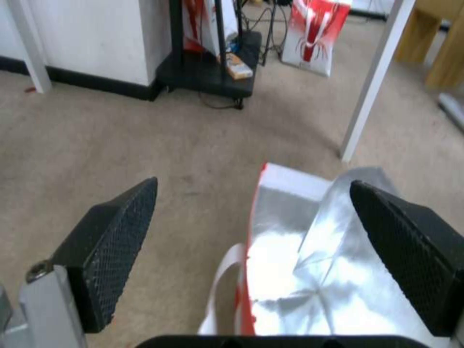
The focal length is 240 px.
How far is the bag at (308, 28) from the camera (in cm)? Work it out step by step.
Real size ≈ 25.6 cm
Edges: (289, 23), (337, 37)
Apparent size = √((337 − 289)² + (37 − 23)²) = 50 px
Distance from the camera = focal length × real size ÷ apparent size = 240 × 25.6 ÷ 50 = 122.9 cm
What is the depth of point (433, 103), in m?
1.250
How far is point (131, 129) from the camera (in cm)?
83.1
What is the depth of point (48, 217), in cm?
57.3
